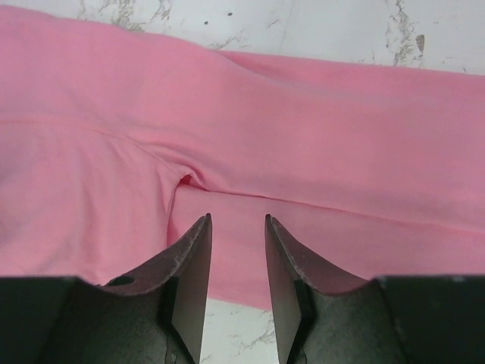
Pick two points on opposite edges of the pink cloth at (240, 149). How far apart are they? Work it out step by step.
Physical size ≈ 20.9 cm
Endpoints: (222, 298), (253, 55)
Size in the image = sqrt((253 - 222)^2 + (298 - 55)^2) = 245 px
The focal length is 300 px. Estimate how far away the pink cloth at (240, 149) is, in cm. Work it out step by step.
Distance from the camera = focal length * physical size / size in the image = 300 * 20.9 / 245 = 25.6 cm
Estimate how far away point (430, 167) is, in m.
0.236
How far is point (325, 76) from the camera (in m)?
0.251
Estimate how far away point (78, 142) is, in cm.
26.6
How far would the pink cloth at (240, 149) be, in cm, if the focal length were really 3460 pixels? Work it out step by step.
Distance from the camera = focal length * physical size / size in the image = 3460 * 20.9 / 245 = 295.2 cm
